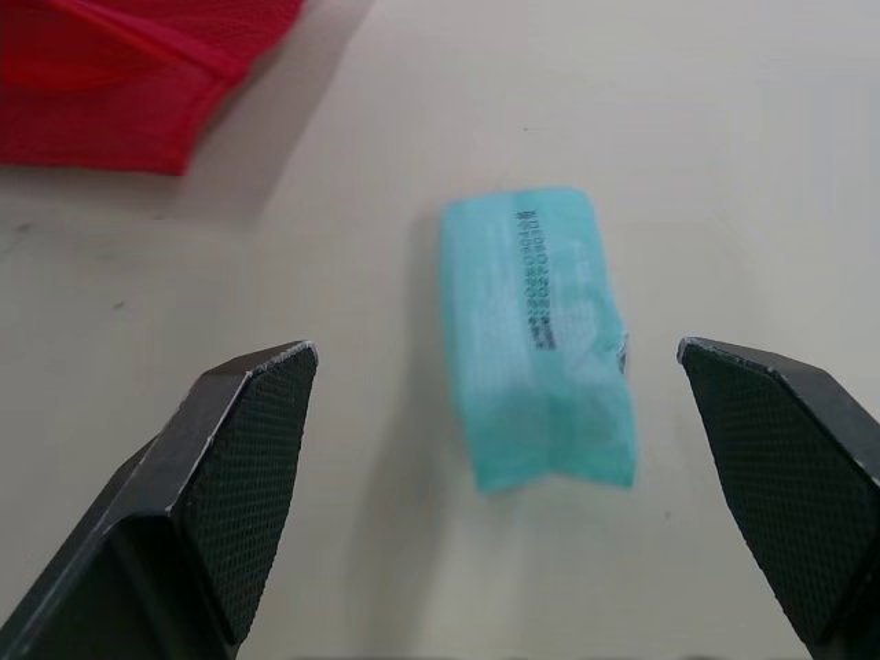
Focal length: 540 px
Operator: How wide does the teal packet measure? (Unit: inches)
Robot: 1.9
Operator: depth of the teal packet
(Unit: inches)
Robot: 5.4
